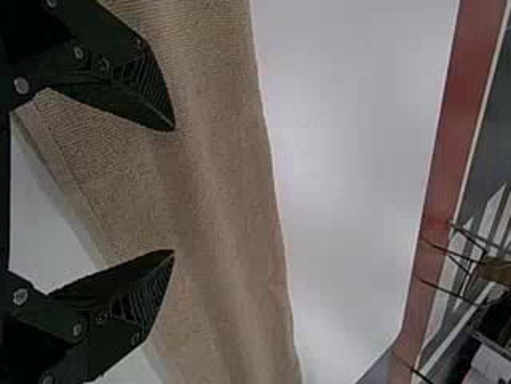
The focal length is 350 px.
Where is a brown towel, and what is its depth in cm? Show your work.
Location: (165, 189)
Edge pixels: (73, 209), (272, 181)
Apparent size = √((272 − 73)² + (209 − 181)²) = 201 px
Physical size ≈ 16.3 cm
Depth = focal length × physical size / apparent size = 350 × 16.3 / 201 = 28.4 cm
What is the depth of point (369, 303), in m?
0.64
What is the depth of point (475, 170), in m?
3.40
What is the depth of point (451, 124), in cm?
265.0
